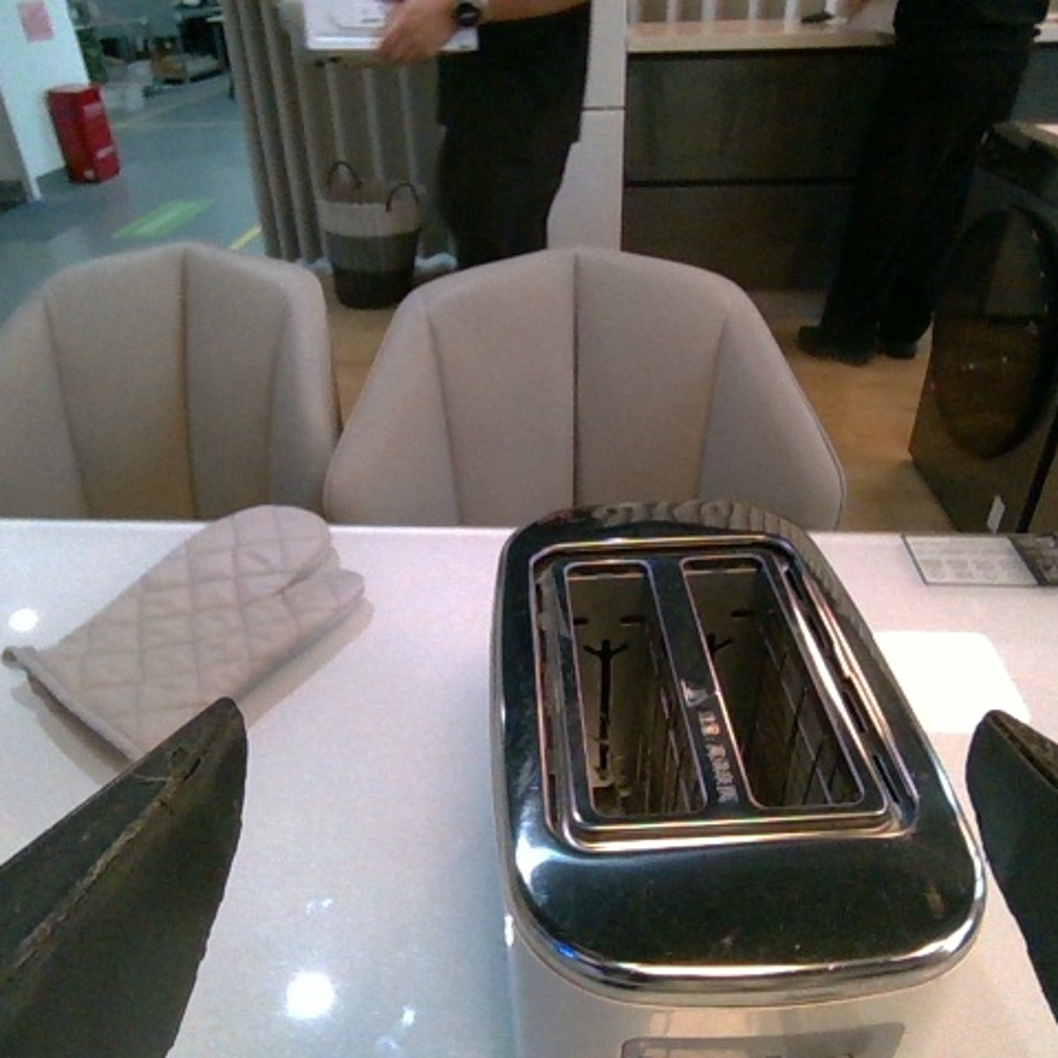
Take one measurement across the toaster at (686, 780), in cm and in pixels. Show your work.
Real size: about 15.3 cm
Edges: (494, 780), (946, 780)
Size in the image = 946 - 494 = 452 px
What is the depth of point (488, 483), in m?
0.917
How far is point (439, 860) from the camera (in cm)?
49.9
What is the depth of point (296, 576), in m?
0.686
